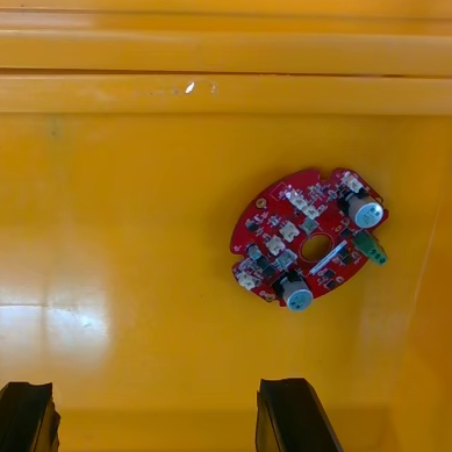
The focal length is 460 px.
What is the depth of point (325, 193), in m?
0.251
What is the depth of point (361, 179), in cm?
25.1
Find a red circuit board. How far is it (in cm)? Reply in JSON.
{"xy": [280, 222], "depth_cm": 25.4}
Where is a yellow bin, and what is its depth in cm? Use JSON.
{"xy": [74, 158], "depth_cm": 25.2}
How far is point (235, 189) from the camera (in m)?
0.261
